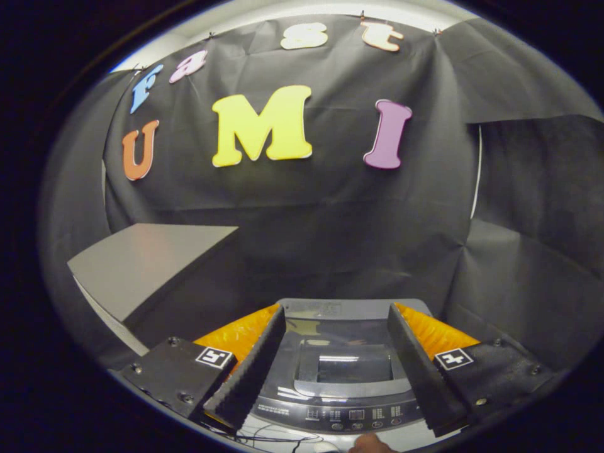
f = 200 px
I want to know how far the spot at (503, 234) is from the camera. (Unit: meters) Tell me briefly. -> It's about 0.373 m away.
how far apart the spot at (470, 110) and the spot at (321, 170)
(Unit: meters) Tell me briefly. -> I get 0.616 m.
Determine whether the spot at (438, 344) or the spot at (360, 195) is closer to the camera. Tell me briefly. -> It's the spot at (438, 344).
depth of the spot at (321, 170)
(Unit: meters) Tell me briefly. -> It's roughly 0.651 m from the lens.
So how far away from us is the spot at (372, 193) in this picture (meters)? Tell me briefly. -> Maybe 0.676 m.
How much distance separates the camera from the spot at (470, 110) (meters)? Tell me briefly. -> I'd estimate 0.392 m.
